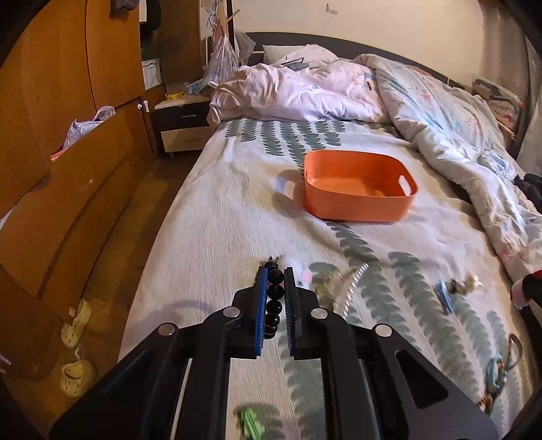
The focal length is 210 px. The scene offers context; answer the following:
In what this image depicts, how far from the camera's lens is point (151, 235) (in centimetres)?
86.1

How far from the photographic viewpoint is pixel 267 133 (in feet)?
1.925

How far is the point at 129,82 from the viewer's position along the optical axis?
0.784 m

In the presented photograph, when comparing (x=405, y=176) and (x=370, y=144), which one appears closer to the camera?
(x=405, y=176)

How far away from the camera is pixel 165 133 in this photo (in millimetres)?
1198

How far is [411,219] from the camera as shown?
12.89 inches

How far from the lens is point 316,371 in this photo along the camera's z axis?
0.583 ft

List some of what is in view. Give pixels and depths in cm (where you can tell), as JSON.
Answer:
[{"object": "empty orange basket", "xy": [359, 186], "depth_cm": 40.7}, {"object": "blue clip", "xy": [443, 296], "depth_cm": 21.1}, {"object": "black bead bracelet", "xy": [273, 301]}, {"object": "green clip", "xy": [250, 423]}, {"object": "crumpled duvet", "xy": [457, 146]}, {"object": "clear spiral clip", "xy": [352, 288]}]

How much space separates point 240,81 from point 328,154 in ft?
1.660

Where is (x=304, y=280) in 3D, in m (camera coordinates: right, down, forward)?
(0.041, 0.075, 0.254)

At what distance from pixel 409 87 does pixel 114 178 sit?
1432 mm

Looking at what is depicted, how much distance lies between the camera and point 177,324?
208 mm

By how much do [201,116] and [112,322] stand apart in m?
1.184

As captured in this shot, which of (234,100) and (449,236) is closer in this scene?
(449,236)

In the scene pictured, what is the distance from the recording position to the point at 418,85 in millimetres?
689

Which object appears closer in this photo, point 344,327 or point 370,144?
point 344,327

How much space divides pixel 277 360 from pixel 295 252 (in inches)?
5.83

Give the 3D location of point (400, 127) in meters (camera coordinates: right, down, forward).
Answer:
(0.486, -0.357, 0.630)
